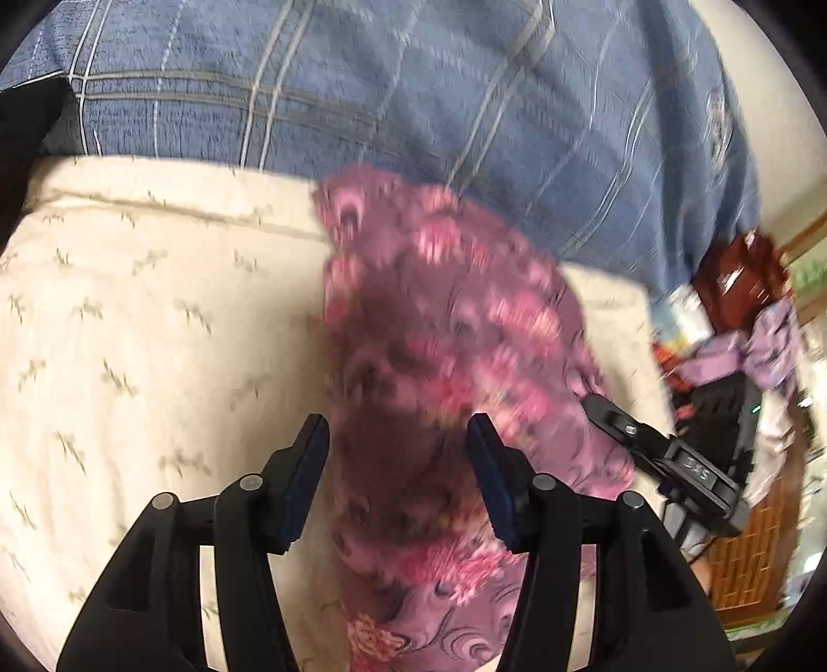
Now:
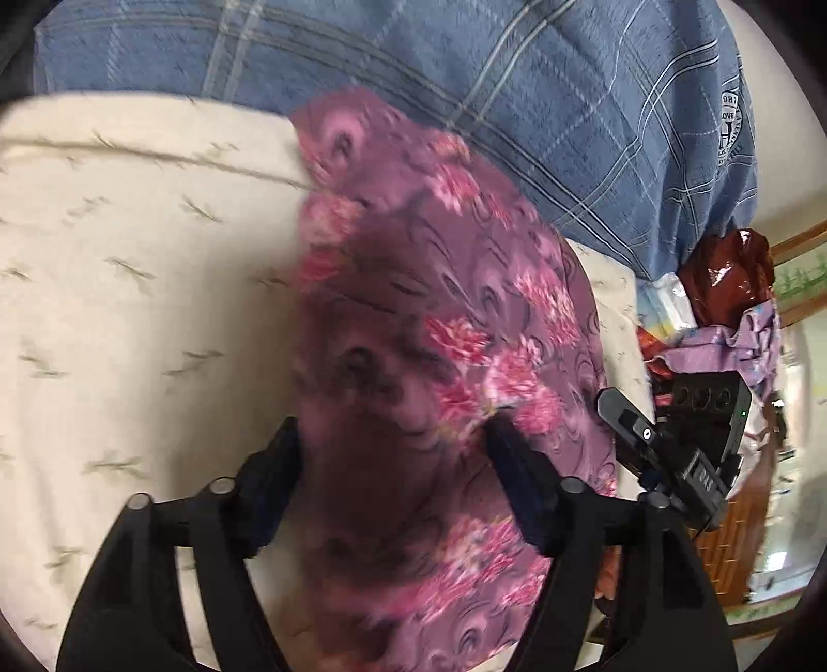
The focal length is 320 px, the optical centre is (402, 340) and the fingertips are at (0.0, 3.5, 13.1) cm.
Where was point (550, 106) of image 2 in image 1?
[538, 147]
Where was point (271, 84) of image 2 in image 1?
[295, 154]
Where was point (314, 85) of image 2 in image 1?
[331, 154]
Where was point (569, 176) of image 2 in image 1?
[564, 208]
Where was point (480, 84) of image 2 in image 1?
[473, 138]
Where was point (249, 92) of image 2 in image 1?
[277, 161]
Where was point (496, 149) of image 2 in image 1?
[495, 193]
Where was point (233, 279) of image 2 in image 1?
[278, 317]
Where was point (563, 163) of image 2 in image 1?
[557, 197]
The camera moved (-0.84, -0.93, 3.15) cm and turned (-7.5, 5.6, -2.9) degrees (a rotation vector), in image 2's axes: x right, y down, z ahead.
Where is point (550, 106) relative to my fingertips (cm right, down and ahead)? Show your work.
Same point in image 1: (538, 147)
Lens distortion: too large to triangulate
Depth ≈ 17.7 cm
Right of the camera ≈ 11.3 cm
Down from the camera ≈ -18.1 cm
From the fingertips = (right, down, depth) - fingertips = (11.3, -18.1, 17.7) - (0.0, 3.5, 13.1) = (11.3, -21.6, 4.6) cm
Would closing now pinch that exact spot? no
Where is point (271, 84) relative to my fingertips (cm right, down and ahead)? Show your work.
Same point in image 1: (295, 154)
Lens distortion: too large to triangulate
Depth ≈ 13.7 cm
Right of the camera ≈ -8.1 cm
Down from the camera ≈ -15.9 cm
From the fingertips = (right, down, depth) - fingertips = (-8.1, -15.9, 13.7) - (0.0, 3.5, 13.1) = (-8.1, -19.4, 0.6) cm
Would closing now pinch that exact spot? no
